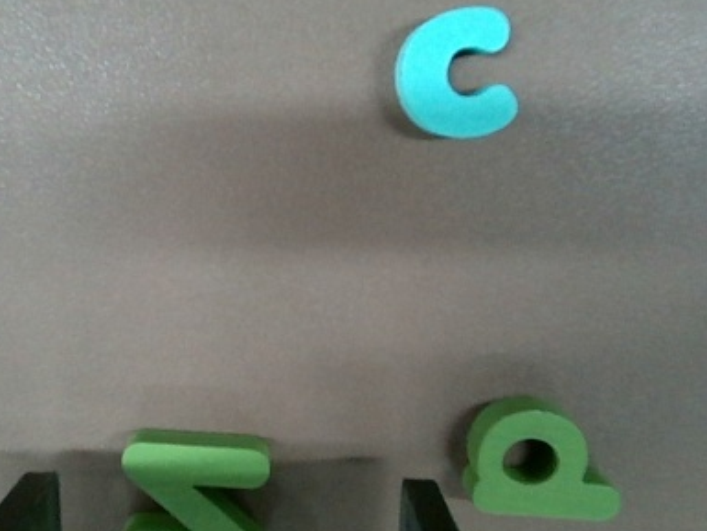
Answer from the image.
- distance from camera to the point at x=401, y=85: 0.14 m
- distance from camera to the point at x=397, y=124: 0.15 m
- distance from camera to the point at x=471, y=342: 0.16 m
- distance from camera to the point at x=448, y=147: 0.15 m
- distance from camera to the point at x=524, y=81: 0.15 m
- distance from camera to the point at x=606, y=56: 0.15 m
